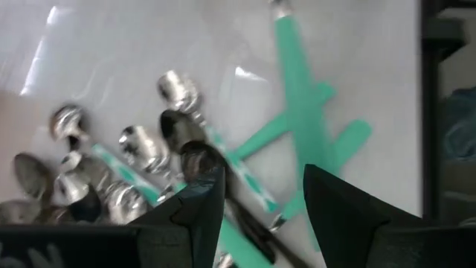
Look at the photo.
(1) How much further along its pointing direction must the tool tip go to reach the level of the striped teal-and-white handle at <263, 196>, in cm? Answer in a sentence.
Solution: Depth-wise, along the approach, the striped teal-and-white handle at <263, 196> lies in front of the fingers by 7.9 centimeters.
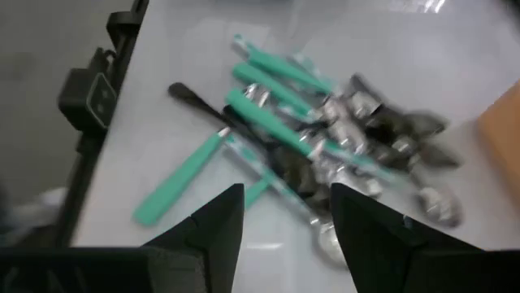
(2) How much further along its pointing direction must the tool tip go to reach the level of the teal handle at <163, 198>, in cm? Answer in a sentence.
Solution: Depth-wise, along the approach, the teal handle at <163, 198> lies in front of the fingers by 10.9 centimeters.
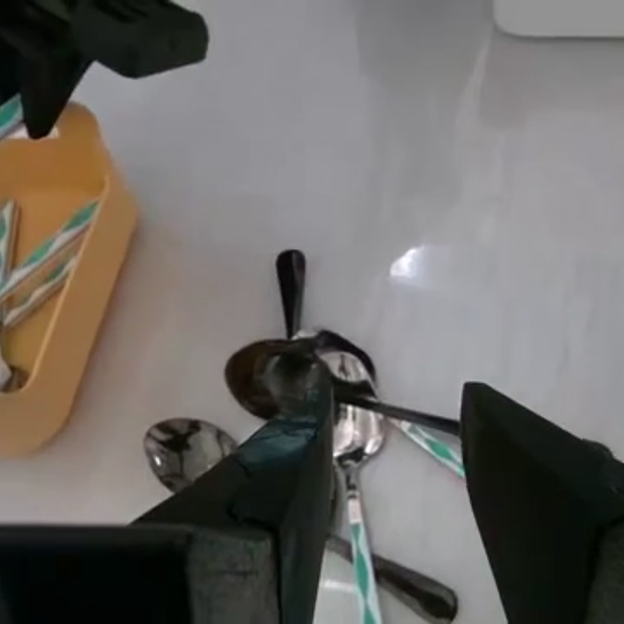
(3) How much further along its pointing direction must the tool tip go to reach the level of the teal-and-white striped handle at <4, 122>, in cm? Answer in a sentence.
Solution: Depth-wise, along the approach, the teal-and-white striped handle at <4, 122> lies in front of the fingers by 21.1 centimeters.
